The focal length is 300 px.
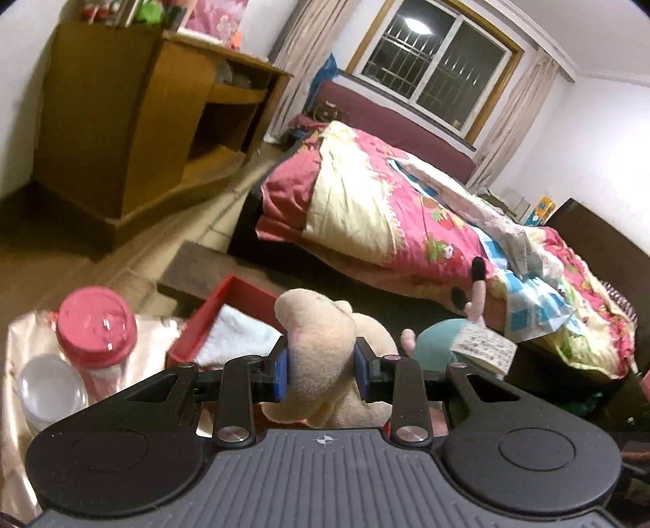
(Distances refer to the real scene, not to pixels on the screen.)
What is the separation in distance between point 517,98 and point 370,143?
2.376 m

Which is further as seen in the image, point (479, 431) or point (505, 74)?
point (505, 74)

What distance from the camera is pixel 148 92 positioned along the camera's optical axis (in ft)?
1.648

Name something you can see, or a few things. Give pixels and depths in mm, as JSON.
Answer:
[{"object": "pale cloth", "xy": [240, 337], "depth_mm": 402}]

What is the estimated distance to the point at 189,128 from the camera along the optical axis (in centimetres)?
79.4

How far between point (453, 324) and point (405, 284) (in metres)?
0.438

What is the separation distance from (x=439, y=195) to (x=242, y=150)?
3.641 ft

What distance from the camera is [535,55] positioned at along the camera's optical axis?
195.0 cm

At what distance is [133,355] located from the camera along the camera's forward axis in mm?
320

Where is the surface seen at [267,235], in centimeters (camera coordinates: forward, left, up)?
(58.2, 11.1, 7.9)

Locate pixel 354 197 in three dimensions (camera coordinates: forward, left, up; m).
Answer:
(0.586, -0.059, 0.155)

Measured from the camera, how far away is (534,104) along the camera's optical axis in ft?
7.354

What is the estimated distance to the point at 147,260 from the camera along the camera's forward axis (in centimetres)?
79.3

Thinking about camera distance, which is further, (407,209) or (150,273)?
(150,273)

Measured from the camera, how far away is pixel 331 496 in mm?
43

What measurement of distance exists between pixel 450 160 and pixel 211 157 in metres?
2.285

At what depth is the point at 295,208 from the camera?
576 mm
